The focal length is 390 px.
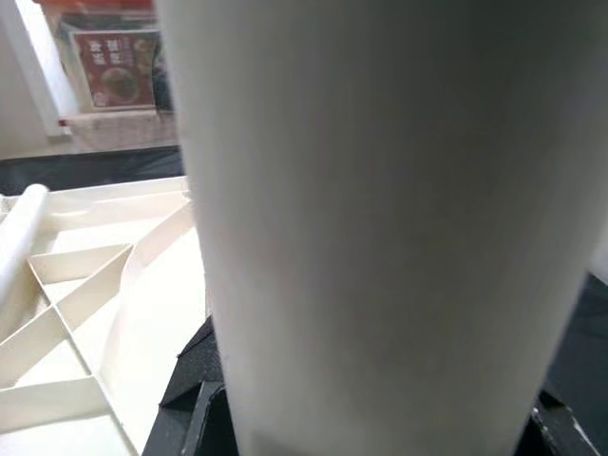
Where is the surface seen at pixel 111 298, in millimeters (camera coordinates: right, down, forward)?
(-169, 68, 339)

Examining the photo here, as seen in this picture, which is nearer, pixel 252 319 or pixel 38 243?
pixel 252 319

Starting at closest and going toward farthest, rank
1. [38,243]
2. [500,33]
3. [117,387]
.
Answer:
[500,33], [117,387], [38,243]

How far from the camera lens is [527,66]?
39 mm

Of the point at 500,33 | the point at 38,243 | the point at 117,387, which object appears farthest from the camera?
the point at 38,243

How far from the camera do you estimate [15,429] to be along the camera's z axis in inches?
9.33

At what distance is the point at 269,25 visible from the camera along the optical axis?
0.126 ft

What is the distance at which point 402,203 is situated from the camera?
0.142 feet

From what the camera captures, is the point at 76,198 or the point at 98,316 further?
the point at 76,198

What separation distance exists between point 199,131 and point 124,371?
0.917 feet

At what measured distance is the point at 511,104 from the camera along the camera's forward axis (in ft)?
0.131

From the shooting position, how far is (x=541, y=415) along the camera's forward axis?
0.061 metres

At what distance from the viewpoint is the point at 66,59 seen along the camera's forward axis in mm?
998

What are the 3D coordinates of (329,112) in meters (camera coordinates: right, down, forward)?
(0.003, -0.011, 0.041)

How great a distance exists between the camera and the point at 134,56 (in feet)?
3.263

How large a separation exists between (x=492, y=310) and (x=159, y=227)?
403 mm

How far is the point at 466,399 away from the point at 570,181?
0.108ft

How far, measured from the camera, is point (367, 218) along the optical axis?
0.044m

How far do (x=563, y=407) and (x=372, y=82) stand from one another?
62mm

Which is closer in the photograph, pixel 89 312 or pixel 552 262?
pixel 552 262

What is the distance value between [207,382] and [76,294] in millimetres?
313

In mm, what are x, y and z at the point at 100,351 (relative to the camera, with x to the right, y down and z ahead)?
(-151, 96, 286)

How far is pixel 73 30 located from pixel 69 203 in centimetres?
72.5
